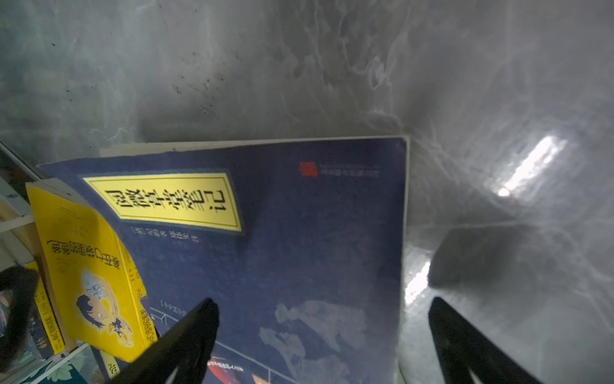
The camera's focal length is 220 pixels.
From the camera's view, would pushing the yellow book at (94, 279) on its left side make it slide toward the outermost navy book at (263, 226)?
yes
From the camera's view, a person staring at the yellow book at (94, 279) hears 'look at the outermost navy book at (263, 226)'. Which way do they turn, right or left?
right
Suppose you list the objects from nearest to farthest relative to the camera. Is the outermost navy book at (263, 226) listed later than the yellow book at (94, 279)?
no
